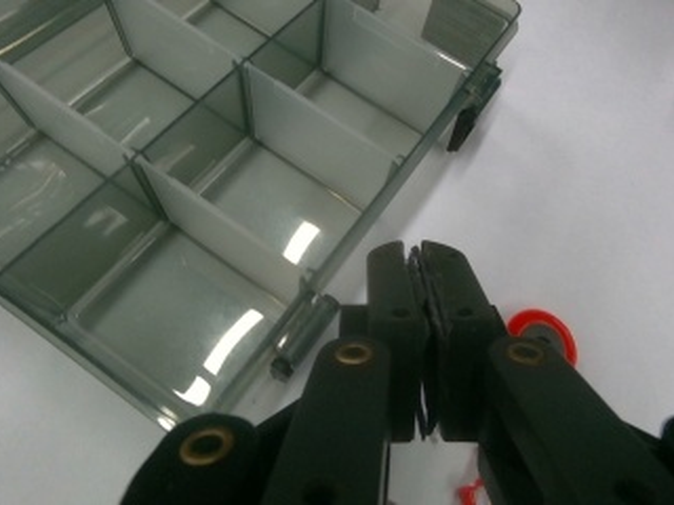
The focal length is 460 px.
Prompt: dist the spot at pixel (x=392, y=89) to the spot at pixel (x=272, y=173)? Give it in m.
Response: 0.061 m.

Prompt: Estimate the camera's range to the spot at pixel (x=603, y=274). Give it in m.
Response: 0.184 m.

Prompt: Depth to the spot at pixel (x=392, y=89), please. Give it in m.
Response: 0.189 m.

Prompt: Which is nearer in depth, the spot at pixel (x=192, y=89) or the spot at pixel (x=601, y=89)?
Response: The spot at pixel (x=192, y=89).

Prompt: Kindly provide the distance between the spot at pixel (x=110, y=287) and the spot at pixel (x=192, y=89). Give it in m.
Response: 0.084 m.

Prompt: Compare the spot at pixel (x=550, y=91) with the spot at pixel (x=110, y=287): which one is closer to the camera?
Response: The spot at pixel (x=110, y=287).

Prompt: Estimate the camera's range to the spot at pixel (x=272, y=173). Give it in m.
Response: 0.184 m.

